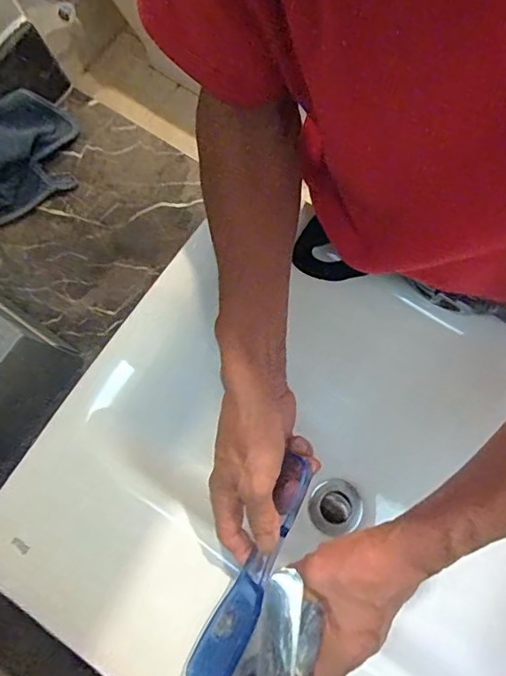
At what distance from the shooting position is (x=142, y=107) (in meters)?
1.33

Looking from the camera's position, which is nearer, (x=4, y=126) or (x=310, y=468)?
(x=310, y=468)

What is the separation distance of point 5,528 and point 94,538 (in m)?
0.07

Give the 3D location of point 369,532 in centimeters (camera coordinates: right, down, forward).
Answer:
(8.2, 13.3, 34.4)

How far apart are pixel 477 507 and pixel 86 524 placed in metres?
0.33

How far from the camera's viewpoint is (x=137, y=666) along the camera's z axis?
1.396 ft

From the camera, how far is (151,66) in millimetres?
1300

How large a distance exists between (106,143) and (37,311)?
0.742 ft

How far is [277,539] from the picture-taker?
0.37 meters

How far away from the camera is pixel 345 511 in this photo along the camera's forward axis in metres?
0.55

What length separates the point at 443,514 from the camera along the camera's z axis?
12.33 inches

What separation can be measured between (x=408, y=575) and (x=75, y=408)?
0.32 meters

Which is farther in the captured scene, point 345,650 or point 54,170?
point 54,170

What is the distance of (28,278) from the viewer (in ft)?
1.97

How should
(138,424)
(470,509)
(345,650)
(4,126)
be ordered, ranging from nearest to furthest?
(470,509) → (345,650) → (138,424) → (4,126)

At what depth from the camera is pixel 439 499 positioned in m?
0.32

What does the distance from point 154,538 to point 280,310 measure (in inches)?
9.53

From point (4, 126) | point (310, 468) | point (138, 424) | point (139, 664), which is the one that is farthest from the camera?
point (4, 126)

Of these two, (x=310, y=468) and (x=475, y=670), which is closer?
(x=310, y=468)

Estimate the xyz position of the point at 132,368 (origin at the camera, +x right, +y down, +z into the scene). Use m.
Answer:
(-0.115, 0.028, 0.497)

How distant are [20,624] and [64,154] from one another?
509mm

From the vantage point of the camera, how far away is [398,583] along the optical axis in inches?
12.84

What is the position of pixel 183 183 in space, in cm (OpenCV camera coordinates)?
(-8.3, -19.1, 61.0)
